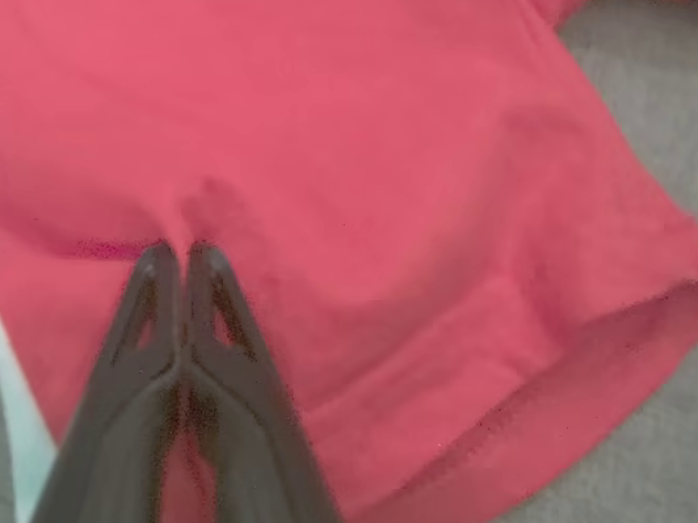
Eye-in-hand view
The spot at pixel <513, 19> and the spot at pixel <399, 456>: distance, in mm? Number only.
Answer: 98
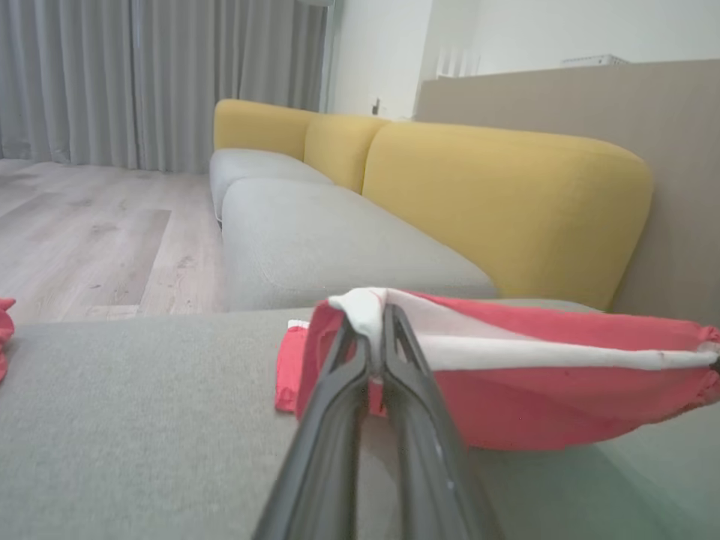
The spot at pixel <279, 295> and the spot at pixel <445, 289>: distance, in mm? Number only.
Answer: 339
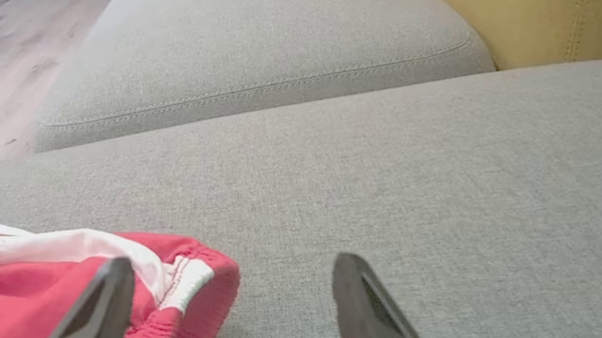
The spot at pixel <490, 248> and the spot at pixel <122, 43>: distance, in mm? Number only.
Answer: 578
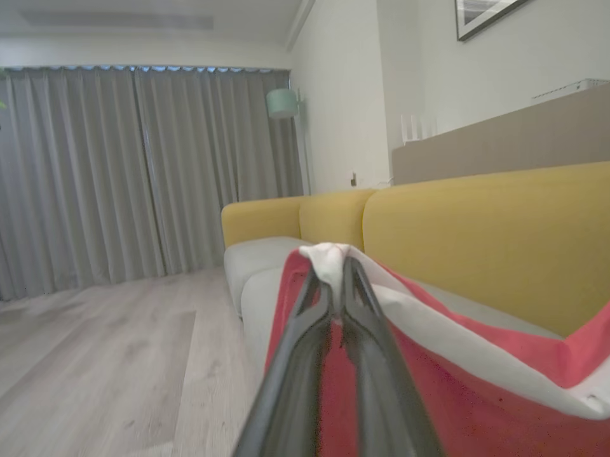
The spot at pixel <408, 195> and the spot at pixel <72, 209>: distance, in mm? Number only.
Answer: 3204
